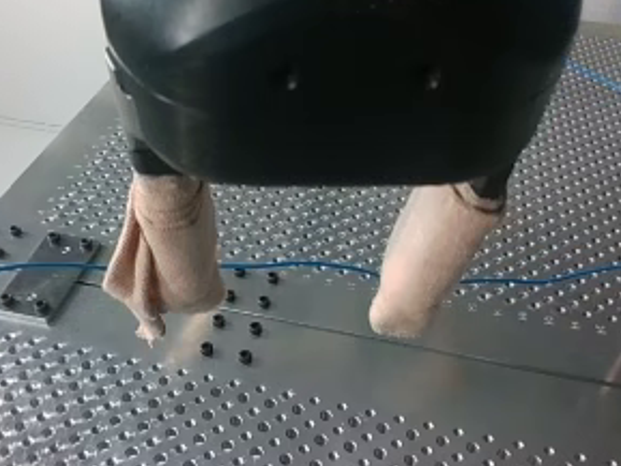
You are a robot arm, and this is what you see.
Euclidean pixel 209,449–the small screwed plate at 41,290 (inches) = 8.1
Euclidean pixel 299,271–the perforated table at 405,430 (inches) = 6.8
Euclidean pixel 591,447–pixel 521,351 (inches) = 3.4
Euclidean pixel 490,275–pixel 609,368 (inches) = 4.7
range delta the small screwed plate at 41,290 minus the perforated table at 405,430 (inches) = 2.9
depth at pixel 463,278 (inches) = 22.7
farther from lens, pixel 609,368 or pixel 209,449 = pixel 609,368
pixel 299,271 depth estimate (inches) = 22.4
